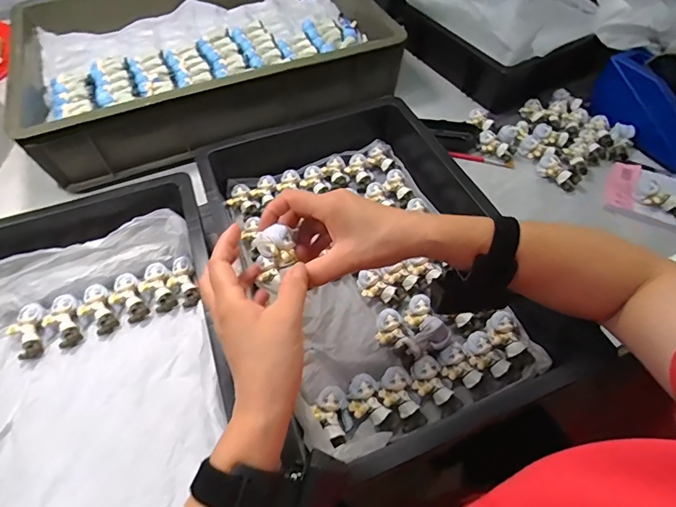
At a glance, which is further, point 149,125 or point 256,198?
point 149,125

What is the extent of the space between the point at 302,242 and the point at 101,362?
0.877 feet

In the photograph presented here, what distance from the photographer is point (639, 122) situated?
1.668ft

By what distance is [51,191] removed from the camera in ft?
1.914

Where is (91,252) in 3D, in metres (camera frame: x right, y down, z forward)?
(-0.291, -0.001, 0.477)

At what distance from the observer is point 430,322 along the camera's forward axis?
423 mm

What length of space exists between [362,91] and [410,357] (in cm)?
43.3

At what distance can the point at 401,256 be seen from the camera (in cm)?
31.6

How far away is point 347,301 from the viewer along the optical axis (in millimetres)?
484

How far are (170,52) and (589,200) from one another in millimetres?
668

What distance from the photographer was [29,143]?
50.8cm

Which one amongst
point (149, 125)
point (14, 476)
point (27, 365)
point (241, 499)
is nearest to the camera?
point (241, 499)

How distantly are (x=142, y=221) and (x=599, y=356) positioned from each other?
1.637 ft

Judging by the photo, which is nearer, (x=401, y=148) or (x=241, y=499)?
(x=241, y=499)

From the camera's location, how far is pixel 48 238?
507 millimetres

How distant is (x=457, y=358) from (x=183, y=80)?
55.7 cm

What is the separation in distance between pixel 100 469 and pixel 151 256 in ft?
0.752

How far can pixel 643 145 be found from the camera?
20.44 inches

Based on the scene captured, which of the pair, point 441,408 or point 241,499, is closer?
point 241,499

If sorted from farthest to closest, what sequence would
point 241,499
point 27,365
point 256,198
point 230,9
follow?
point 230,9 > point 256,198 > point 27,365 > point 241,499

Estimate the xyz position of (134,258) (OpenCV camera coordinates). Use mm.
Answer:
(-245, 6, 485)

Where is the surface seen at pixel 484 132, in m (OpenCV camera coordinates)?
(0.214, -0.178, 0.590)

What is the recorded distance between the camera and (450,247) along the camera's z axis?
12.48 inches
